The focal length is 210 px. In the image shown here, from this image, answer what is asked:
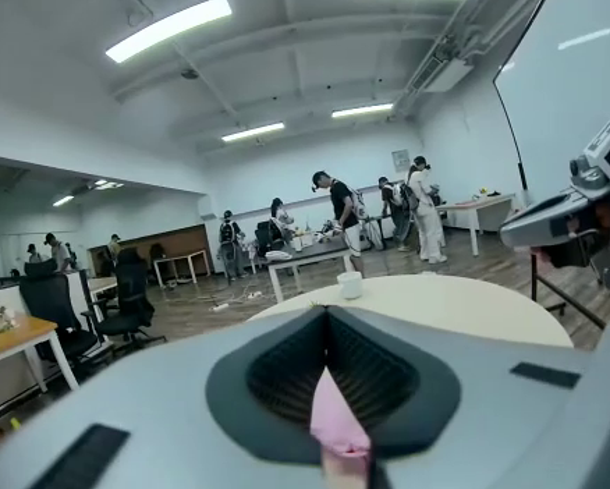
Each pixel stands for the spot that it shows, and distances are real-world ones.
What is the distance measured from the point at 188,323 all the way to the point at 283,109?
3905mm

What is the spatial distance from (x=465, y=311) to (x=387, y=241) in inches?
184.80

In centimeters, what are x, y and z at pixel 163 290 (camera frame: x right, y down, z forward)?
(-337.8, 120.5, 465.0)

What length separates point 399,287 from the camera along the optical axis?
0.841 m

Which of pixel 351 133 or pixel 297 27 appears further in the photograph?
pixel 351 133

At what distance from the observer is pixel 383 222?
4960 millimetres

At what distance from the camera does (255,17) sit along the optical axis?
1.576 m

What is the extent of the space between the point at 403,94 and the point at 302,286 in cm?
409.5

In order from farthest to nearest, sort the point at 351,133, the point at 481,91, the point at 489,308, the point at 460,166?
the point at 351,133 → the point at 460,166 → the point at 481,91 → the point at 489,308

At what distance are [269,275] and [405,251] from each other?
2.842 meters

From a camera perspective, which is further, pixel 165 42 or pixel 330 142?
pixel 330 142

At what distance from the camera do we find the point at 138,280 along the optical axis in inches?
77.44

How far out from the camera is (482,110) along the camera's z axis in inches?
89.57

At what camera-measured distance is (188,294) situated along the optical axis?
4.025 metres

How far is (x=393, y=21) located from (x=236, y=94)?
2.791 meters

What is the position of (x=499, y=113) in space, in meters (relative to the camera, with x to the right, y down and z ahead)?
(2.923, -1.830, 1.981)

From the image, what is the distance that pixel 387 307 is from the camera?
0.714 metres

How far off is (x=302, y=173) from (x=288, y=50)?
9.344 ft

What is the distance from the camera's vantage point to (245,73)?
8.275 feet

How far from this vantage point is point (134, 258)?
2033mm

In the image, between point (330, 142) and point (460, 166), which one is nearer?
point (460, 166)

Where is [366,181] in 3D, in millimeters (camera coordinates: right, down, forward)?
(1511, -1503, 4789)

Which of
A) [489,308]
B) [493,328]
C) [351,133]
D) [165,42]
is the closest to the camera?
[493,328]
